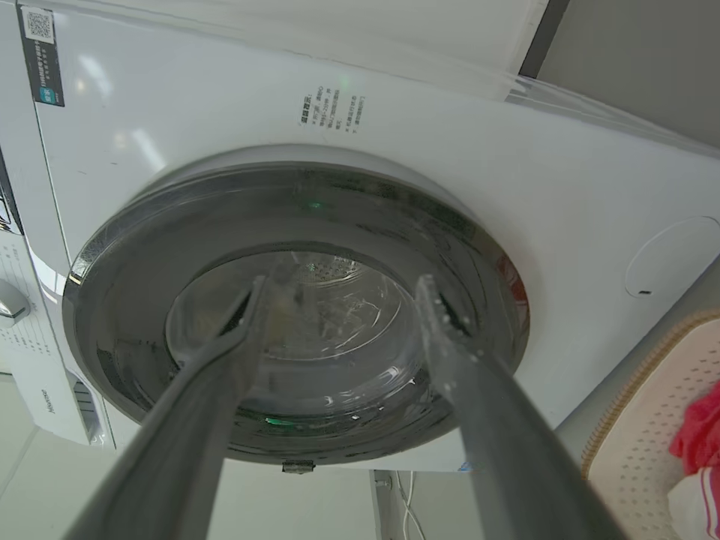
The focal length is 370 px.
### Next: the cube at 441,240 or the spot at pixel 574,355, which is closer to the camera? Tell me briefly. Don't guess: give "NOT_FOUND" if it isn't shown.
NOT_FOUND

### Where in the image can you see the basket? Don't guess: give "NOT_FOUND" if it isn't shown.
686,360

